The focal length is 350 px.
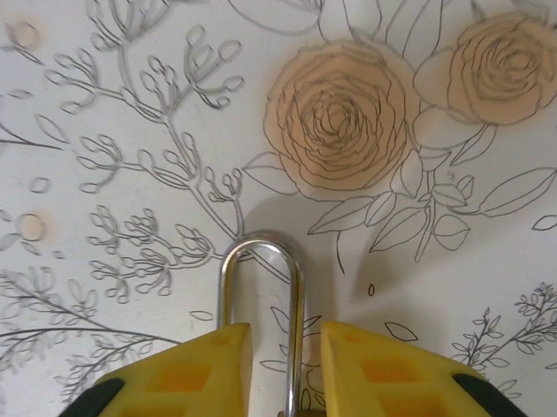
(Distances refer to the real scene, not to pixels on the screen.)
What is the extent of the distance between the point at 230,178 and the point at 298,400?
6.9 cm

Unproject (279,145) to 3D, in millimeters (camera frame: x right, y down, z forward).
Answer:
(0, -17, 92)

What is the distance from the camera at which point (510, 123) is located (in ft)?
0.277

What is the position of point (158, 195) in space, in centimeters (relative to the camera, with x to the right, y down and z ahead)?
(-3.4, -0.4, 9.9)

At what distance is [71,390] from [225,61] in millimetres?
115

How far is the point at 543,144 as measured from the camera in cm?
8.4

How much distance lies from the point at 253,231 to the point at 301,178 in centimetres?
2.0

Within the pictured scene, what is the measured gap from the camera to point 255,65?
0.295ft

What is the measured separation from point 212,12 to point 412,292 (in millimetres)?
92

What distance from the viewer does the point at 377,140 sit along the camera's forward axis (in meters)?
0.089

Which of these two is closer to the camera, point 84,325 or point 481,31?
point 481,31

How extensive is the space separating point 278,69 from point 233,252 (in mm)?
51

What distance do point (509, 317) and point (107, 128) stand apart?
0.123 metres

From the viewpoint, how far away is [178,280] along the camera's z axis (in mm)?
102

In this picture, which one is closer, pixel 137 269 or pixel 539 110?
pixel 539 110

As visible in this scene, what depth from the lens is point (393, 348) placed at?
0.073 meters

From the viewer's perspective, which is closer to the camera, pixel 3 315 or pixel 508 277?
pixel 508 277

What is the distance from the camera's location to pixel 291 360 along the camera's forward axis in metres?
0.102

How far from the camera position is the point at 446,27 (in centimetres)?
8.3

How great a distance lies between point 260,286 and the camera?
9.9 centimetres

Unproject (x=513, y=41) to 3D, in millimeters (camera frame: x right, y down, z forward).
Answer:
(57, -40, 81)
